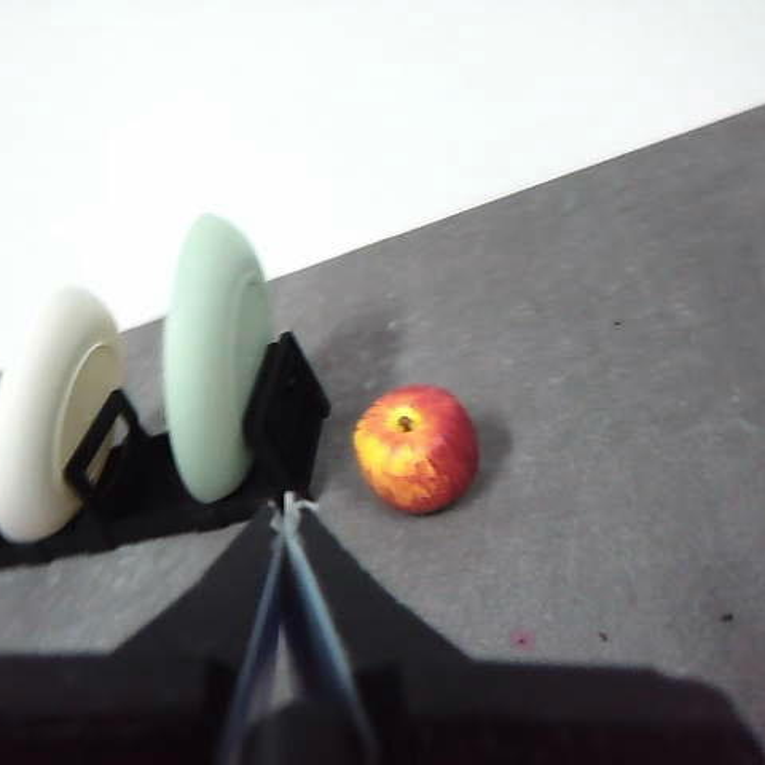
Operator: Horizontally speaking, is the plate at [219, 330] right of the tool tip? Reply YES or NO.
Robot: NO
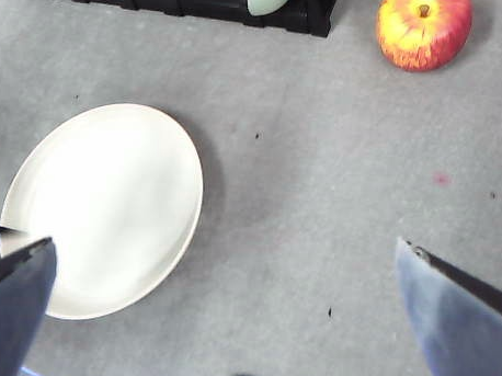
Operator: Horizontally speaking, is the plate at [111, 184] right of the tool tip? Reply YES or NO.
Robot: NO
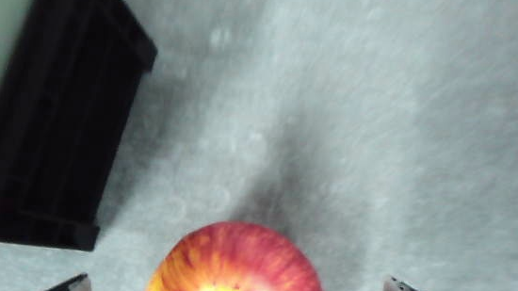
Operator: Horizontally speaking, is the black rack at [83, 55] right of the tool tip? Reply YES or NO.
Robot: NO
